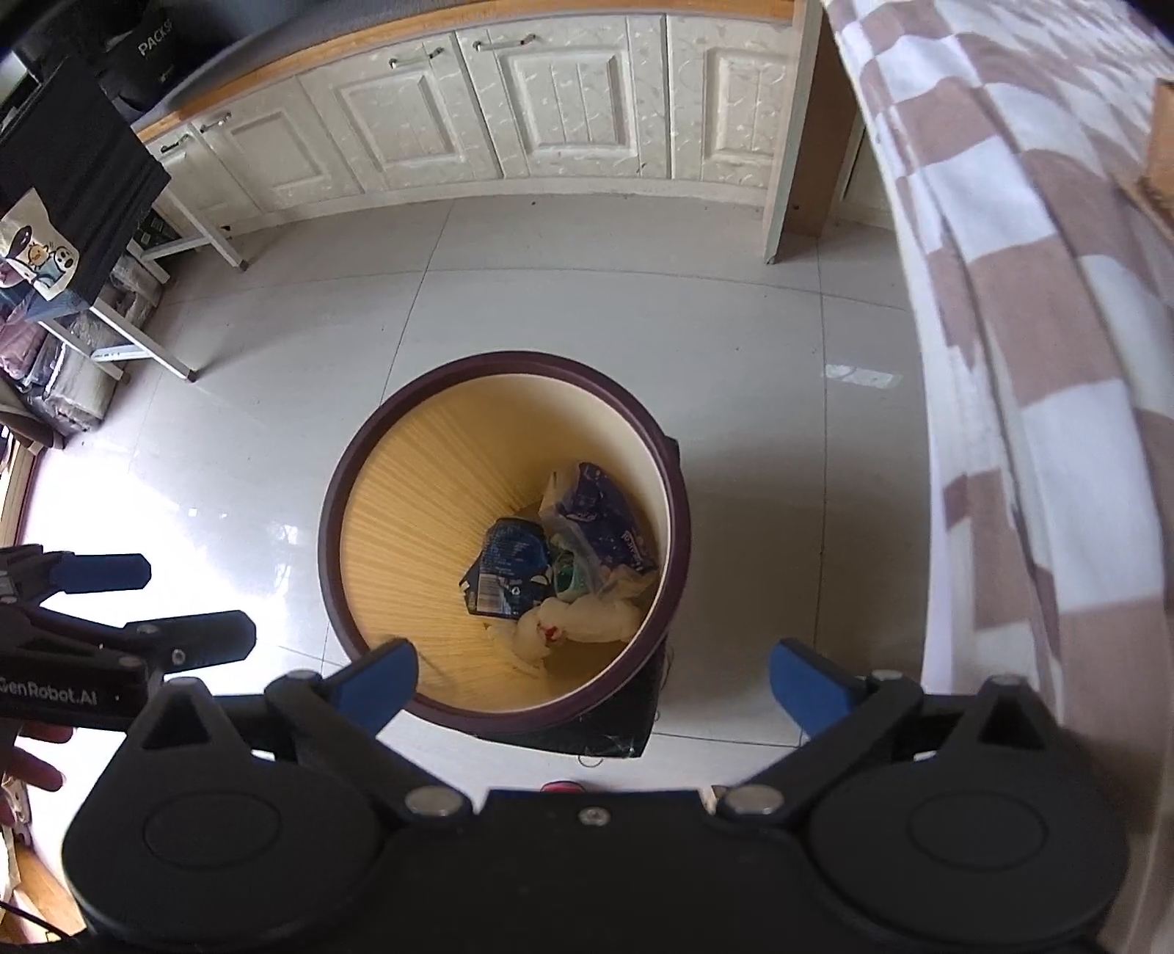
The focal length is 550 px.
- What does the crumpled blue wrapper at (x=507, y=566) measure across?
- It measures about 8.8 cm.
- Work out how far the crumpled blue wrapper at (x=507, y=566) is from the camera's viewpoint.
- Looks like 53.2 cm.
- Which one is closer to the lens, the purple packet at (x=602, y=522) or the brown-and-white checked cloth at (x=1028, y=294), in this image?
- The brown-and-white checked cloth is nearer.
